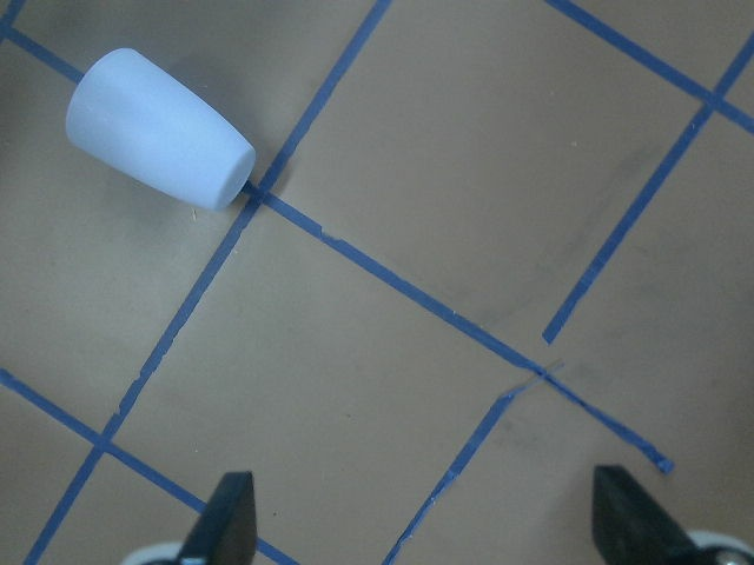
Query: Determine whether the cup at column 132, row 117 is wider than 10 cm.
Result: Nope.
